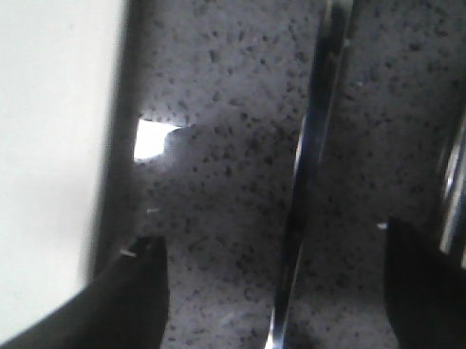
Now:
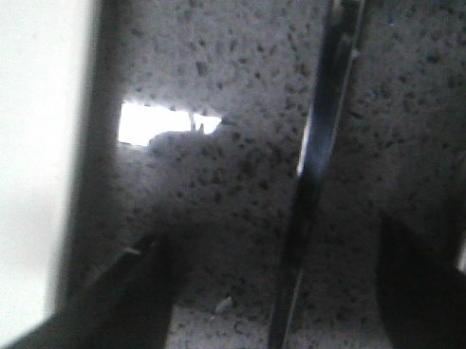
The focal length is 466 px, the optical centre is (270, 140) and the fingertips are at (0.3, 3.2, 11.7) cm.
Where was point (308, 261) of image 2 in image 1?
[310, 232]
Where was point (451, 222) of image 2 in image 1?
[434, 193]
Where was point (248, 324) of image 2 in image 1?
[256, 291]
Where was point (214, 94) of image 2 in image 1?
[224, 78]
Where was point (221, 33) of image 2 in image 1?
[231, 25]
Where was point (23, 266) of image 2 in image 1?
[56, 234]
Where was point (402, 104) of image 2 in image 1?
[388, 87]
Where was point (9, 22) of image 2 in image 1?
[49, 14]
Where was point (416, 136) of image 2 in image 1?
[401, 115]
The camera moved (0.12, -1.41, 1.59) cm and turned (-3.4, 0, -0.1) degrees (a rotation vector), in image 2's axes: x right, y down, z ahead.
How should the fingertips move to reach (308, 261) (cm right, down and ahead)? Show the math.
Match in image 1: (310, 232)
Lens distortion: small
Without the rotation = (310, 232) rotated by (3.4, 0, 0.1) degrees = (309, 204)
Shift in y = 204 - 261 = -57 px
Pixels from centre = 204 - 140 = 64 px
Depth = (focal length · move down - pixels from centre · move ahead) / shift = (466 · (-1.41) - 64 · 1.59) / (-57) = (-657.06 - 101.76) / (-57) = -758.82 / (-57) = 13.3 cm
Right of the camera = (x - centre x) · depth / focal length = (308 - 270) · 13.3 / 466 = 1.1 cm
Down from the camera = (y - centre y) · depth / focal length = (261 - 140) · 13.3 / 466 = 3.5 cm
Offset = (right, down, depth) - fingertips = (1.1, 3.5, 13.3) - (0.3, 3.2, 11.7) = (0.8, 0.3, 1.6) cm
Is that point where the fingertips would close? maybe
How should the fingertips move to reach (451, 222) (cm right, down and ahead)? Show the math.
Match in image 1: (434, 193)
Lens distortion: small
Without the rotation = (434, 193) rotated by (3.4, 0, 0.1) degrees = (433, 165)
Shift in y = 165 - 222 = -57 px
Pixels from centre = 165 - 140 = 25 px
Depth = (focal length · move down - pixels from centre · move ahead) / shift = (466 · (-1.41) - 25 · 1.59) / (-57) = (-657.06 - 39.75) / (-57) = -696.81 / (-57) = 12.2 cm
Right of the camera = (x - centre x) · depth / focal length = (451 - 270) · 12.2 / 466 = 4.7 cm
Down from the camera = (y - centre y) · depth / focal length = (222 - 140) · 12.2 / 466 = 2.1 cm
Offset = (right, down, depth) - fingertips = (4.7, 2.1, 12.2) - (0.3, 3.2, 11.7) = (4.4, -1.1, 0.5) cm
Is that point where the fingertips would close? maybe
